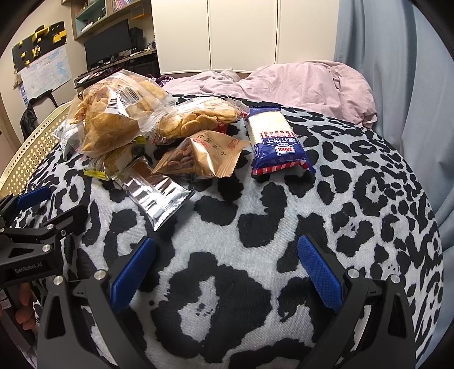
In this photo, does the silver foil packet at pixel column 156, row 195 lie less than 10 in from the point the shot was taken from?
yep
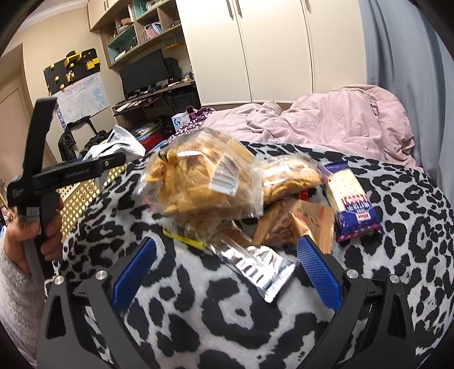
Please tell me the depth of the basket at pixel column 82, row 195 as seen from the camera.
10.2 in
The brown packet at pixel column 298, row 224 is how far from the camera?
5.4 in
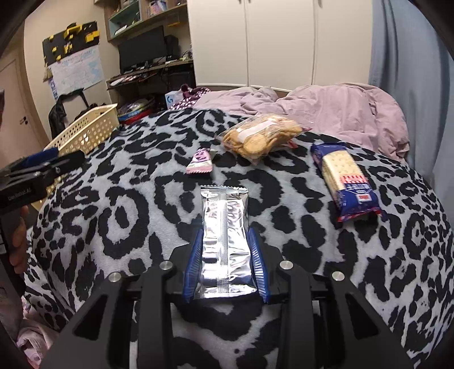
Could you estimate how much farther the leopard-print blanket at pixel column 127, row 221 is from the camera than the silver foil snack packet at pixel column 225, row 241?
1.7 in
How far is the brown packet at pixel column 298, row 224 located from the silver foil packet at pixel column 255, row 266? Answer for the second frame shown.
2.0 in
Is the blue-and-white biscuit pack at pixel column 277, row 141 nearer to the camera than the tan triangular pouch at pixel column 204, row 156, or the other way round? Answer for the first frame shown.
the tan triangular pouch
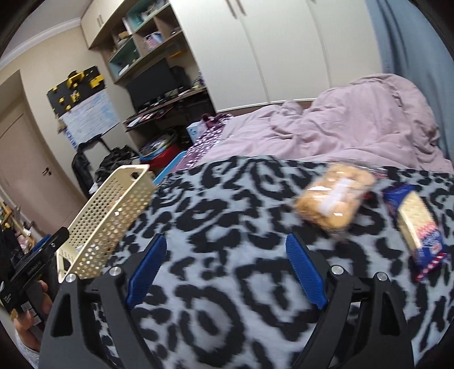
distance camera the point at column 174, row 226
9.4 in
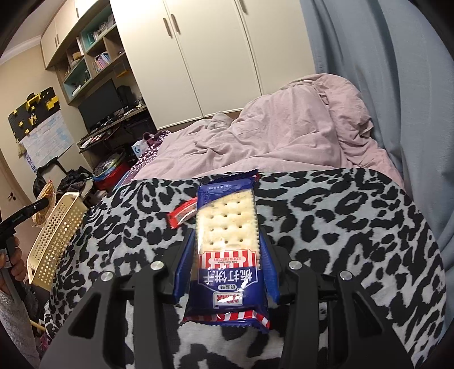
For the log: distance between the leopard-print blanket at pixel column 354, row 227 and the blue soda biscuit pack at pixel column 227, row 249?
6.6 in
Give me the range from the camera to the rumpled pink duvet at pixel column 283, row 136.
24.4 in
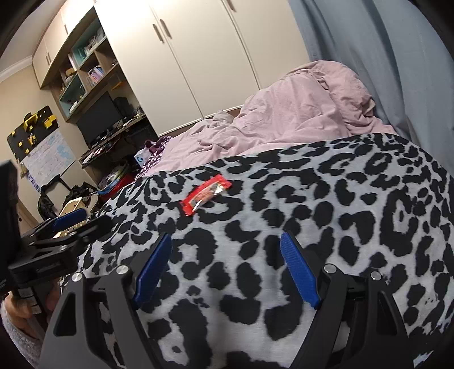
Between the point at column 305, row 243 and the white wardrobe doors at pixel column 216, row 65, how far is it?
46.4 in
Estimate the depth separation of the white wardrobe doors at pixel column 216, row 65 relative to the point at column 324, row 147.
28.3 in
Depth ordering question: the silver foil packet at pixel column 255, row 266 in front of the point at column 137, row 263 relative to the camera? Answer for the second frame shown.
nope
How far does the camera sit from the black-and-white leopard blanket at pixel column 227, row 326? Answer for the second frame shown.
4.2 in
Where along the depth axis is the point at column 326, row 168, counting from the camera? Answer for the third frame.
6.8 in
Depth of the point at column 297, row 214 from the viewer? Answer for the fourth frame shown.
7.5 in
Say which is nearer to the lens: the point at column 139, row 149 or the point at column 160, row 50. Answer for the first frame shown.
the point at column 139, row 149
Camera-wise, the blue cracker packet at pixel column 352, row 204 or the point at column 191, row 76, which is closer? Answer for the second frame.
the blue cracker packet at pixel column 352, row 204
